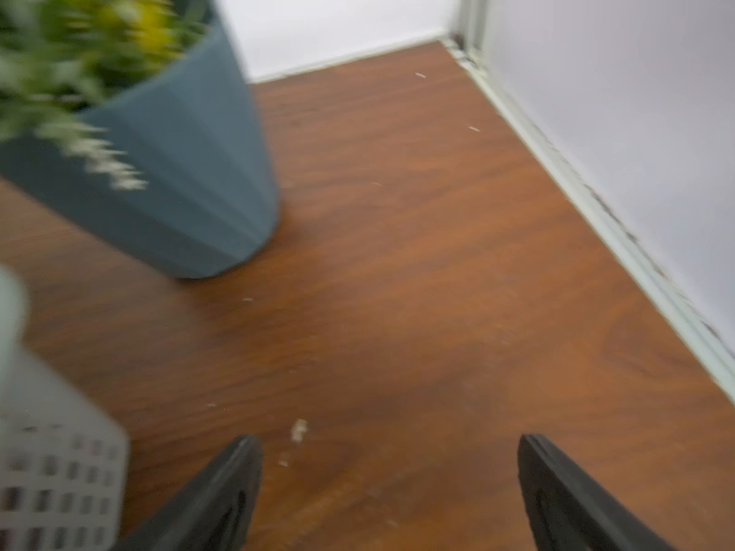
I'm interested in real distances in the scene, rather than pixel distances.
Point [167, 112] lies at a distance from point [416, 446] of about 191 mm.
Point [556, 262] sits 217 mm from the camera.
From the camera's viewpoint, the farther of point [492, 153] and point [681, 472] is point [492, 153].
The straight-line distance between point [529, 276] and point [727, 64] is 171 mm.
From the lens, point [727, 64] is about 192 mm away.
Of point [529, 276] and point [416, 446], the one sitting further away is point [529, 276].
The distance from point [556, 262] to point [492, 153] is 117 mm.
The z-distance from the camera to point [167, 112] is 132 mm.
